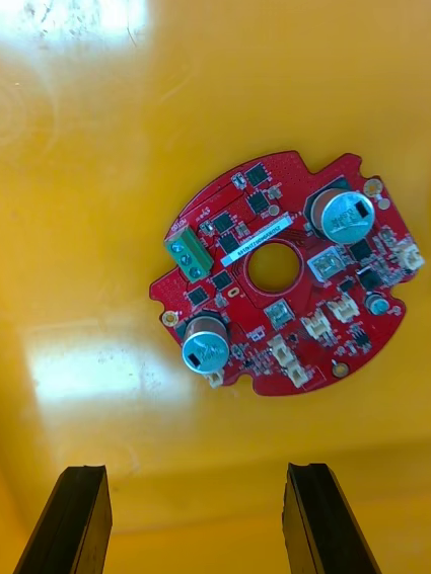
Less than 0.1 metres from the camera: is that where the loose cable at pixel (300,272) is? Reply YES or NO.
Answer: I can't answer that: there isn't a loose cable in the photo.
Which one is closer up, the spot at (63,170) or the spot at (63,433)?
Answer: the spot at (63,170)
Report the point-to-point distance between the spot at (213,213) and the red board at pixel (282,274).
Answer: 0.035 metres
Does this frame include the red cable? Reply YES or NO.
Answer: NO
